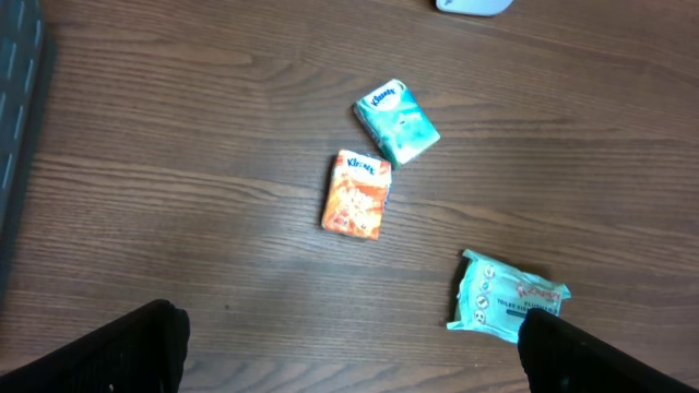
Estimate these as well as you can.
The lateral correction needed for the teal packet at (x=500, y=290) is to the right.
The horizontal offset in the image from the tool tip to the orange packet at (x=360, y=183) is 0.9 cm to the right.
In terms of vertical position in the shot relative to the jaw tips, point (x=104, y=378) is further down.
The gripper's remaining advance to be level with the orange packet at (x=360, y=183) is 22.1 cm.
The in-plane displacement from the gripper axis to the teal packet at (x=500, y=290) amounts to 14.6 cm to the right and 16.1 cm down.
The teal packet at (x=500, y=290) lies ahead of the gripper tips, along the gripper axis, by 19.9 cm.
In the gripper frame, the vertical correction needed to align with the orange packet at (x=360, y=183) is 5.7 cm down.
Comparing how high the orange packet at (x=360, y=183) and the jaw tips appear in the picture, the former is higher.
